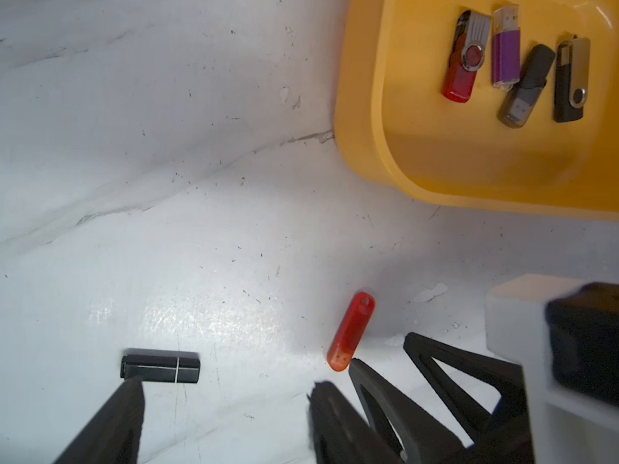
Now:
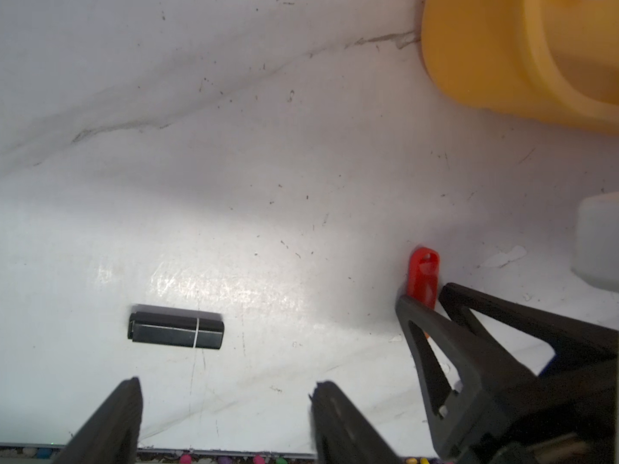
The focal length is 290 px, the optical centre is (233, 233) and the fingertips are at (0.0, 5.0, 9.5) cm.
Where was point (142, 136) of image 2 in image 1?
[130, 217]
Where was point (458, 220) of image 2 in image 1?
[387, 265]
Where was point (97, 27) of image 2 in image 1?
[95, 143]
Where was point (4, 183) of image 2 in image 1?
[23, 258]
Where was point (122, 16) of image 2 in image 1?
[114, 135]
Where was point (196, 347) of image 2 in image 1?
[178, 382]
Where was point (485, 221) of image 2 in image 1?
[409, 264]
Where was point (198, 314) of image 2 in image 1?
[178, 354]
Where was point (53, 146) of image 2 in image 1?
[61, 229]
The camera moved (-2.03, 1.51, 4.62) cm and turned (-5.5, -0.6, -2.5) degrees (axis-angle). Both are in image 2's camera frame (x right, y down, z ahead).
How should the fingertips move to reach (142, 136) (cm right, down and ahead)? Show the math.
Same point in image 1: (130, 217)
Lens distortion: small, but non-square pixels can throw off triangulation
Depth ~ 15.1 cm
Right of the camera ~ -4.8 cm
Down from the camera ~ -4.7 cm
From the fingertips = (right, down, depth) - fingertips = (-4.8, -4.7, 15.1) - (0.0, 5.0, 9.5) = (-4.8, -9.7, 5.6) cm
Would the fingertips close on that exact spot? no
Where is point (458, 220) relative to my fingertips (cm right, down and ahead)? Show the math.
Same point in image 1: (387, 265)
Lens distortion: small
Corrected for the turn = (387, 265) rotated by (5.5, 0.6, 2.5) degrees = (389, 244)
Shift in x = 389 - 458 = -69 px
Pixels from centre = 389 - 233 = 156 px
Depth = (focal length * move right - pixels from centre * move ahead) / shift = (290 * (-2.03) - 156 * 4.62) / (-69) = (-588.7 - 720.72) / (-69) = -1309.42 / (-69) = 19.0 cm
Right of the camera = (x - centre x) * depth / focal length = (458 - 233) * 19.0 / 290 = 14.7 cm
Down from the camera = (y - centre y) * depth / focal length = (220 - 233) * 19.0 / 290 = -0.9 cm
From the fingertips = (right, down, depth) - fingertips = (14.7, -0.9, 19.0) - (0.0, 5.0, 9.5) = (14.7, -5.9, 9.5) cm
Would the fingertips close on that exact spot? no
